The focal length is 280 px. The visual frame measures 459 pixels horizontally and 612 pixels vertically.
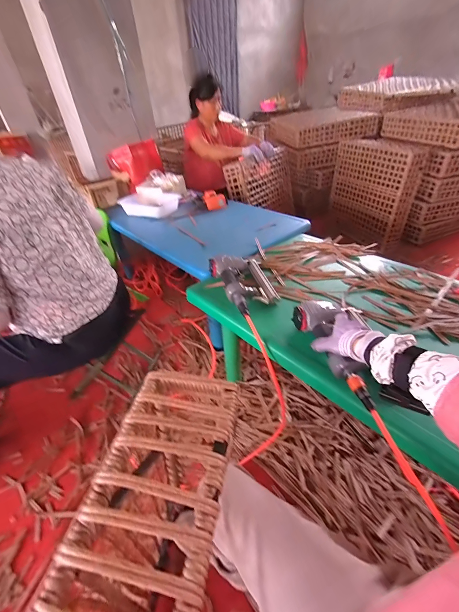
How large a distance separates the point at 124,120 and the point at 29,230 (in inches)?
51.85

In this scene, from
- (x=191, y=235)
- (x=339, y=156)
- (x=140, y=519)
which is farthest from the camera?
(x=339, y=156)

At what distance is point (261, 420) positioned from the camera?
3.195 feet

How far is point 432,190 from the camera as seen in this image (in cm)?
173.2

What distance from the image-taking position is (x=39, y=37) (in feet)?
4.877

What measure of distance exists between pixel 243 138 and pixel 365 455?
206.5 centimetres

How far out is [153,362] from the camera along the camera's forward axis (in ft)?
4.112

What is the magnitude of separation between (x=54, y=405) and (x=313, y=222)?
1.968 m

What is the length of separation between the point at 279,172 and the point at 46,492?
2.140 m

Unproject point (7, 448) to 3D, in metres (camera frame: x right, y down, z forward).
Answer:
(-0.786, 0.504, 0.977)

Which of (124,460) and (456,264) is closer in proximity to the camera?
(124,460)

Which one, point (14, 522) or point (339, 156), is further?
point (339, 156)

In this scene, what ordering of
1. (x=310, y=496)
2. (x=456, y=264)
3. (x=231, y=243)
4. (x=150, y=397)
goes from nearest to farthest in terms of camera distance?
(x=150, y=397)
(x=310, y=496)
(x=231, y=243)
(x=456, y=264)

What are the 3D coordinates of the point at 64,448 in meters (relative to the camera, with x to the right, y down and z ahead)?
(-0.569, 0.494, 0.955)

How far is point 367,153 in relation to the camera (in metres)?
1.797

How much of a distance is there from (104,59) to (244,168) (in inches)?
36.19

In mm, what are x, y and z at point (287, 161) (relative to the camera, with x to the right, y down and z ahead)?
(452, -1117, 2139)

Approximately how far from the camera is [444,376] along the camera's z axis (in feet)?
1.126

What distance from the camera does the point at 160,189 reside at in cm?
149.3

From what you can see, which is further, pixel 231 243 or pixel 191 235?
pixel 191 235

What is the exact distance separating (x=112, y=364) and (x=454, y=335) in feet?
4.011

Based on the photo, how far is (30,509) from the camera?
813 millimetres

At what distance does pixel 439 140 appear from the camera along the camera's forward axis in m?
1.582
